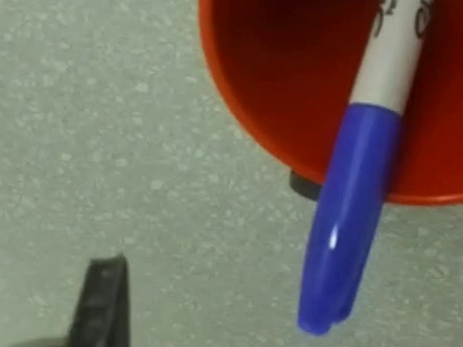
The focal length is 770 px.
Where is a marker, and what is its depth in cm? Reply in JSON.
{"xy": [349, 204], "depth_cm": 15.8}
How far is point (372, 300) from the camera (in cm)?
32.5
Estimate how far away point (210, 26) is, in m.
0.156
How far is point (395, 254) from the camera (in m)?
0.303
